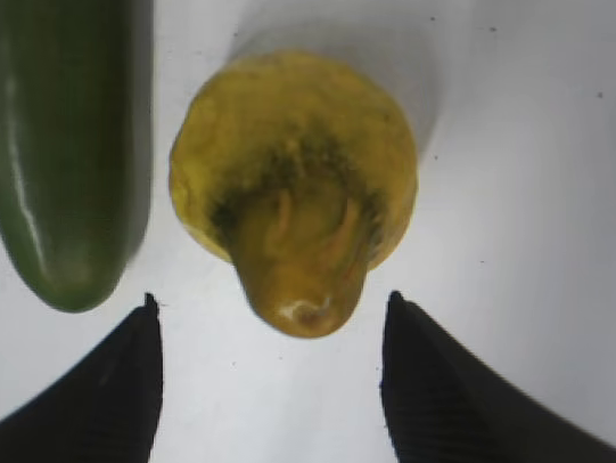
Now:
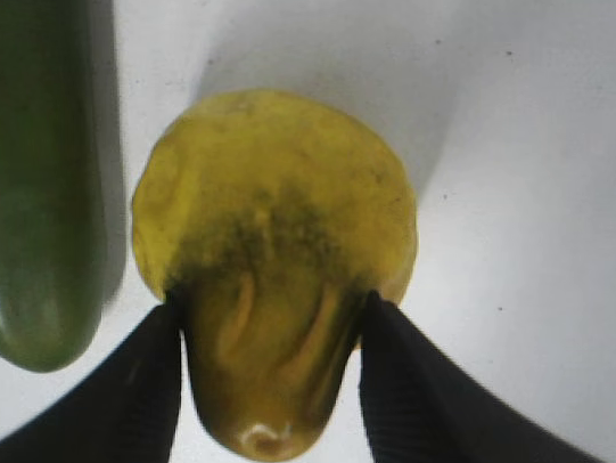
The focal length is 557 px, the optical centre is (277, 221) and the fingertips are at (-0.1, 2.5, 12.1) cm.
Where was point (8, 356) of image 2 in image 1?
[43, 294]
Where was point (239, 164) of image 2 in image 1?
[271, 104]
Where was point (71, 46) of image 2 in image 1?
[118, 12]
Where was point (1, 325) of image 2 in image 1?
[41, 260]
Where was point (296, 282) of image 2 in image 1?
[325, 194]
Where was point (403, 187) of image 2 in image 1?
[404, 131]
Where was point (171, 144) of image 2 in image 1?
[209, 94]
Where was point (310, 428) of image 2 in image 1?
[344, 305]
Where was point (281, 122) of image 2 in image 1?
[304, 70]
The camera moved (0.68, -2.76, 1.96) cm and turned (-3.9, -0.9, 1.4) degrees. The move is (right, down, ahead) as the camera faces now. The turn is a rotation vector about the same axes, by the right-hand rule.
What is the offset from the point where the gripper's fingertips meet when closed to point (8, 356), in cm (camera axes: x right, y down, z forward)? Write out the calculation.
In image 1: (43, 294)
Lens distortion: small
Without the rotation = (43, 294) rotated by (3.9, 0.9, -1.4) degrees = (56, 261)
Parallax in y = 261 − 356 = -95 px
Pixels from centre = 261 − 221 = 40 px
Depth = (focal length × move down − pixels from centre × move ahead) ÷ parallax = (557 × (-2.76) − 40 × 1.96) ÷ (-95) = (-1537.32 − 78.4) ÷ (-95) = -1615.72 ÷ (-95) = 17.0 cm
Right of the camera = (x − centre x) × depth ÷ focal length = (8 − 277) × 17.0 ÷ 557 = -8.2 cm
Down from the camera = (y − centre y) × depth ÷ focal length = (356 − 221) × 17.0 ÷ 557 = 4.1 cm
From the fingertips = (right, down, depth) − fingertips = (-8.2, 4.1, 17.0) − (-0.1, 2.5, 12.1) = (-8.1, 1.6, 4.9) cm
Would closing now pinch that exact spot? no
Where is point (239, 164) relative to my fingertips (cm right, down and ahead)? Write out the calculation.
In image 1: (271, 104)
Lens distortion: small
Without the rotation = (271, 104) rotated by (3.9, 0.9, -1.4) degrees = (276, 64)
Parallax in y = 64 − 164 = -100 px
Pixels from centre = 64 − 221 = -157 px
Depth = (focal length × move down − pixels from centre × move ahead) ÷ parallax = (557 × (-2.76) − (-157) × 1.96) ÷ (-100) = (-1537.32 − (-307.72)) ÷ (-100) = -1229.6 ÷ (-100) = 12.3 cm
Right of the camera = (x − centre x) × depth ÷ focal length = (239 − 277) × 12.3 ÷ 557 = -0.8 cm
Down from the camera = (y − centre y) × depth ÷ focal length = (164 − 221) × 12.3 ÷ 557 = -1.3 cm
From the fingertips = (right, down, depth) − fingertips = (-0.8, -1.3, 12.3) − (-0.1, 2.5, 12.1) = (-0.7, -3.8, 0.2) cm
Would closing now pinch that exact spot? no
